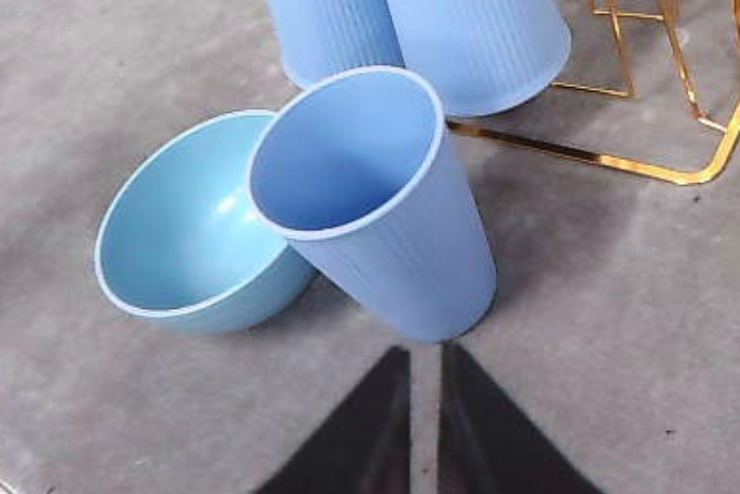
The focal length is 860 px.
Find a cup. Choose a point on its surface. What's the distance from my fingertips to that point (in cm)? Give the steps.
Where the fingertips would meet: pixel (427, 374), depth ≈ 12.3 cm
Cup: pixel (356, 173), depth ≈ 37.7 cm
Forward = object depth − fingertip depth = 37.7 − 12.3 = 25.4 cm
Right of the fingertips ≈ -2.9 cm
Down from the fingertips ≈ -2.6 cm
Total distance = √(forward² + right² + down²) = √(25.4² + (-2.9)² + (-2.6)²) = 25.7 cm
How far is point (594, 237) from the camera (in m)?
0.39
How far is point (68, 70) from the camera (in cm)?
66.1
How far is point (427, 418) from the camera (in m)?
0.36
